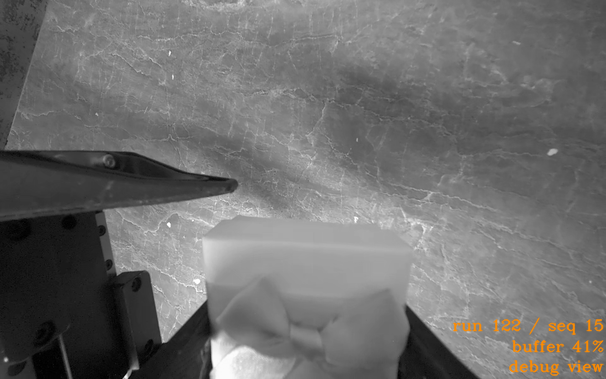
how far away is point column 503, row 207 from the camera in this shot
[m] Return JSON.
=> {"estimate_m": 0.20}
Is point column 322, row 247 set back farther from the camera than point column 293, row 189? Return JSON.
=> {"estimate": false}
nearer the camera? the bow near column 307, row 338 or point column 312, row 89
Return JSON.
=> {"estimate": "bow near column 307, row 338"}
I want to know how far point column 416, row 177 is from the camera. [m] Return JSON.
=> {"estimate_m": 0.22}
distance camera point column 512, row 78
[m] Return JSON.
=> {"estimate_m": 0.20}
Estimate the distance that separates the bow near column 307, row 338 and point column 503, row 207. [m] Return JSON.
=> {"estimate_m": 0.23}
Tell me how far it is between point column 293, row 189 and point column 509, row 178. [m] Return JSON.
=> {"estimate_m": 0.21}
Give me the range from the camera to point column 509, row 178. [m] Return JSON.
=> {"estimate_m": 0.20}
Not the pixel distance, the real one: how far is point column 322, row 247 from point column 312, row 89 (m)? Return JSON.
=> {"estimate_m": 0.20}
